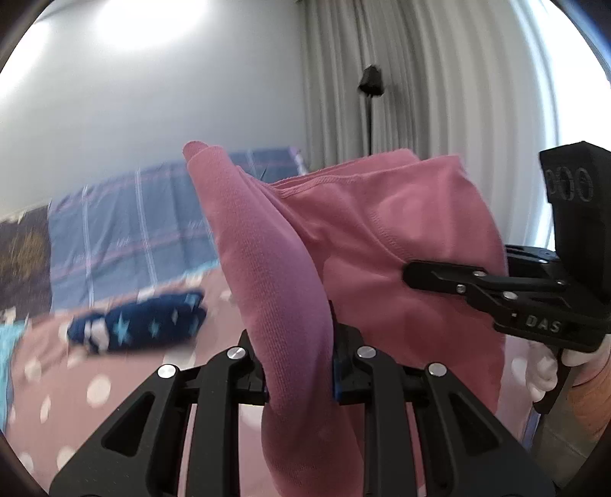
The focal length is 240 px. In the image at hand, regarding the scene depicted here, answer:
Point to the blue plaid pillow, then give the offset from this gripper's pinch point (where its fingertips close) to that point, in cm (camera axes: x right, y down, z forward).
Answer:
(133, 237), offset (-72.4, -8.2, 69.0)

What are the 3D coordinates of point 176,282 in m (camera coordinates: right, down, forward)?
(-0.470, 0.126, 0.783)

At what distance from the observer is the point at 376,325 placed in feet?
0.45

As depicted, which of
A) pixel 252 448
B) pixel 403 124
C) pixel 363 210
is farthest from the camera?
pixel 403 124

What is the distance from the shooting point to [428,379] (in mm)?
62

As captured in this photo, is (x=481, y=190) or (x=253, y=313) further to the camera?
(x=481, y=190)

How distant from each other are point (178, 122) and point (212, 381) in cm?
138.2

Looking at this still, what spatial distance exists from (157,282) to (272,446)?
3.070 ft

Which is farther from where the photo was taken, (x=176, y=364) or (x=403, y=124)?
(x=403, y=124)

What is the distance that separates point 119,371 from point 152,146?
1120 millimetres

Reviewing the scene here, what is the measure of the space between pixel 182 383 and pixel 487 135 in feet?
4.10

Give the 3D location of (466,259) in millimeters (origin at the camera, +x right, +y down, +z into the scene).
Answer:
(97, 6, 116)

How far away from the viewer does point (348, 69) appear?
113.1 cm

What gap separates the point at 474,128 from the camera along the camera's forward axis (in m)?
0.77

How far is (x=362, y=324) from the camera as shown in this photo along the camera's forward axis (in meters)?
0.14

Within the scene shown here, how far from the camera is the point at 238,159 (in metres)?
1.18

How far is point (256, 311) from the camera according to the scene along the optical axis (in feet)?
0.25

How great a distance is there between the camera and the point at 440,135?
91.3 cm
